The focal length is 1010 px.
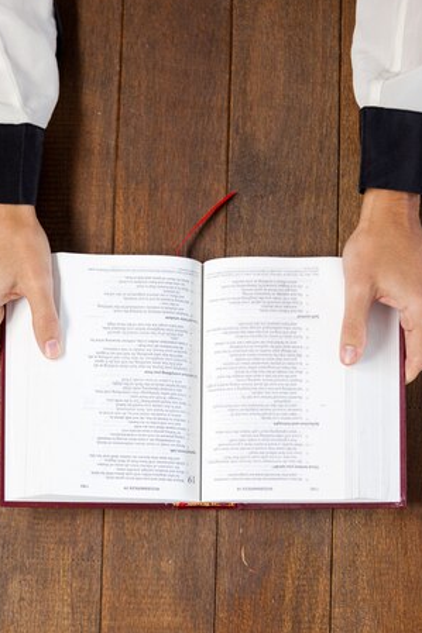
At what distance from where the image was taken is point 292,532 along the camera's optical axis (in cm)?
108

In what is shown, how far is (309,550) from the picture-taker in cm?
108

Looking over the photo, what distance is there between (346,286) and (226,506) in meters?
0.26

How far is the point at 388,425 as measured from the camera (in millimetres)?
1035

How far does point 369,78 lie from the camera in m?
1.05

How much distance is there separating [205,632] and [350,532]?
0.19m

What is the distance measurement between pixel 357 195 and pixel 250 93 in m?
0.17

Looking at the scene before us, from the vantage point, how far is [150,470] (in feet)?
3.33

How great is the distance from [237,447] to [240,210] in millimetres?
269

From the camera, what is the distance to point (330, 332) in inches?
41.0

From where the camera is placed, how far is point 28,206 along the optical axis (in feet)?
3.46

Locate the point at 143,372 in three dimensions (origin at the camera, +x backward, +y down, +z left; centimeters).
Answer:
(-104, 6, 7)

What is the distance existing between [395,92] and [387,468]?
0.38 meters

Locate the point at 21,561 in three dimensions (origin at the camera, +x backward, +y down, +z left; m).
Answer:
(-1.08, 0.26, 0.20)

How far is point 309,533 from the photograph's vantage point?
1.08 meters

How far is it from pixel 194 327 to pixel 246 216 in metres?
0.15

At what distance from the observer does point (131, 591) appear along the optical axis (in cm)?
108

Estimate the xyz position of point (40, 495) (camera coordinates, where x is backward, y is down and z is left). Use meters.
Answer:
(-1.02, 0.18, 0.17)
